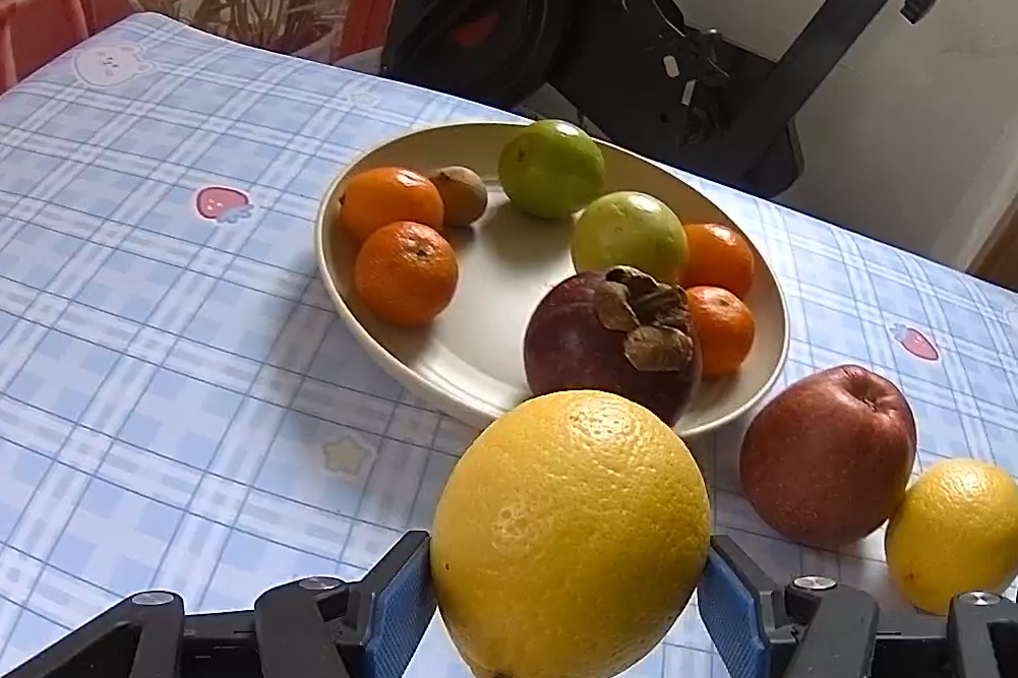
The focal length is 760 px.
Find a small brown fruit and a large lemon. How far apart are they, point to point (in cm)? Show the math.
Small brown fruit: pixel (461, 193), depth: about 31.3 cm
Large lemon: pixel (569, 543), depth: about 11.5 cm
Difference in the image plane: about 10.9 cm
Depth difference = 31.3 - 11.5 = 19.8 cm
Total distance = sqrt(difference in the image plane^2 + depth difference^2) = sqrt(10.9^2 + 19.8^2) = 22.6 cm
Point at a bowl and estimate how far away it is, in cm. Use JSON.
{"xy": [345, 289], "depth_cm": 25.9}
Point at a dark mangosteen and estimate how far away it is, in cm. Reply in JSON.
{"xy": [609, 347], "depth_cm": 22.8}
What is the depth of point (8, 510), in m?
0.185
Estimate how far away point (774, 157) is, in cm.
100.6
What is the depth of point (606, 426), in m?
0.128
